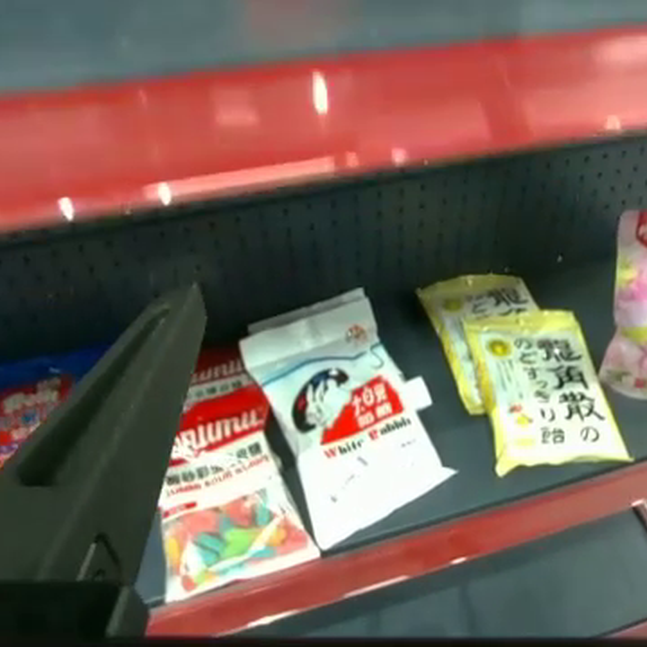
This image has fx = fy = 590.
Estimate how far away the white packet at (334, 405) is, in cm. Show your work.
True size ≈ 21.3 cm
Opposite edges: (292, 322), (389, 513)
Apparent size = √((389 - 292)² + (513 - 322)²) = 214 px
Depth = focal length × true size / apparent size = 590 × 21.3 / 214 = 58.7 cm
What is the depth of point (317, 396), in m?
0.57
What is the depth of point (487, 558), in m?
0.92
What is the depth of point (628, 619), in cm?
87.0
